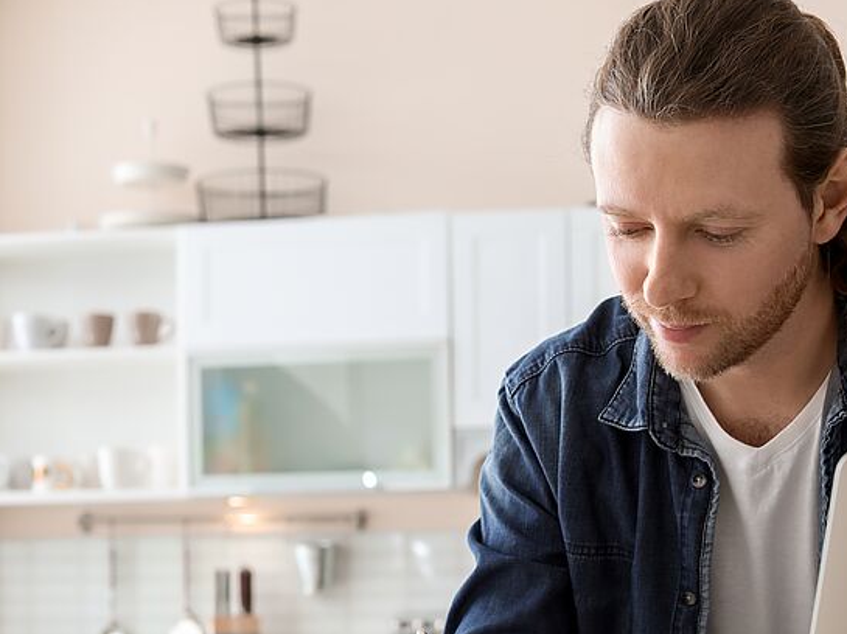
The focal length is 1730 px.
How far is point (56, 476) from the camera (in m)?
4.500
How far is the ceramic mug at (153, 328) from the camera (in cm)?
447.3
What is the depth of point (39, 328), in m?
4.492
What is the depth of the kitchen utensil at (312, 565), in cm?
453.1
